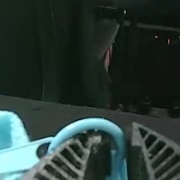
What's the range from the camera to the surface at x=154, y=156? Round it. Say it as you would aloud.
Eleven centimetres.

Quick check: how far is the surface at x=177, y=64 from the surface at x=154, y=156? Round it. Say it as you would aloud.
One hundred thirty-eight centimetres.

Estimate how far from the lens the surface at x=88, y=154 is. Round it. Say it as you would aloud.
Twelve centimetres.

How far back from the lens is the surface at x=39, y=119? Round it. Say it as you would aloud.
Forty-four centimetres.

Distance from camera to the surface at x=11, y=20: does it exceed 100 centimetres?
No.

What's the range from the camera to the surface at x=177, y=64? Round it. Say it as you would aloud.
One hundred forty-five centimetres.

